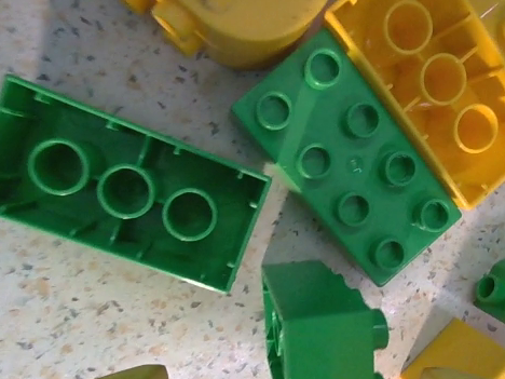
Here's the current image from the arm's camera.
Operator: what is distance of the small green brick at (338, 149) to the camera
Write numbers in words.
Robot: Eleven centimetres.
Operator: Would the small green brick at (338, 149) go between two walls 2 centimetres apart? Yes or no?
Robot: No.
Operator: Tell me how long the small green brick at (338, 149) is, end to end. Write numbers in words.
Robot: Six centimetres.
